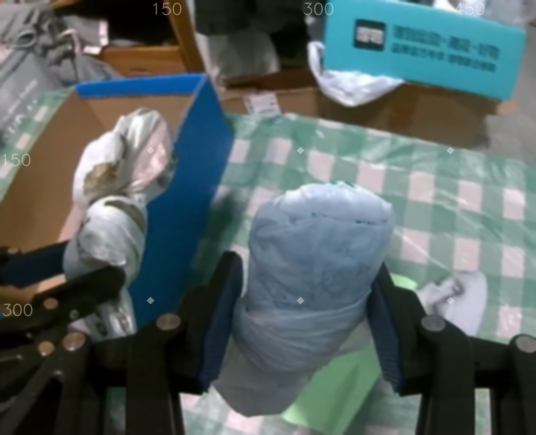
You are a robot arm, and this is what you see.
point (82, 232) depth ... 14.4 centimeters
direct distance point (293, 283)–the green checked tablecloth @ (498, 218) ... 32.1 centimeters
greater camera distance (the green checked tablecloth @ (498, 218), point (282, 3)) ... Point (282, 3)
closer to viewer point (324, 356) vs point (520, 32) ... Point (324, 356)
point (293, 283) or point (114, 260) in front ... Point (293, 283)
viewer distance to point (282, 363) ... 9.9 centimeters
